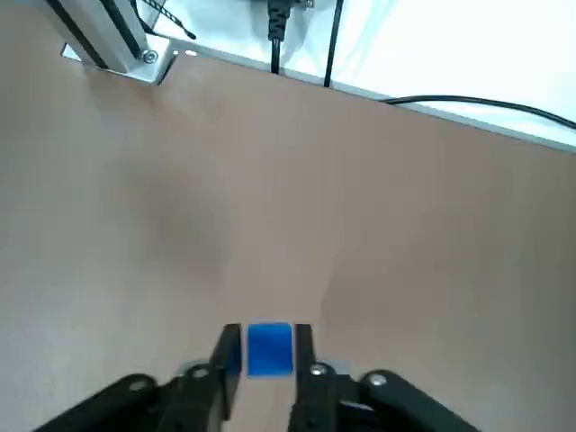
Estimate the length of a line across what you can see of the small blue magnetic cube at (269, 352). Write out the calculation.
Physical span ≈ 2.2 cm
Edges: (269, 322), (269, 377)
Span in the image = 377 − 322 = 55 px
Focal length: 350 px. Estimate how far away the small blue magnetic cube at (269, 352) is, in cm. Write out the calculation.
Depth = focal length × physical span / span in the image = 350 × 2.2 / 55 = 14.0 cm
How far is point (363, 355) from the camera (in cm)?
22.9
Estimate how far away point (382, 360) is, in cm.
22.9
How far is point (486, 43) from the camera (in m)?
0.302
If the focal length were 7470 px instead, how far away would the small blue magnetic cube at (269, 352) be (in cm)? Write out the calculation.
Depth = focal length × physical span / span in the image = 7470 × 2.2 / 55 = 298.8 cm
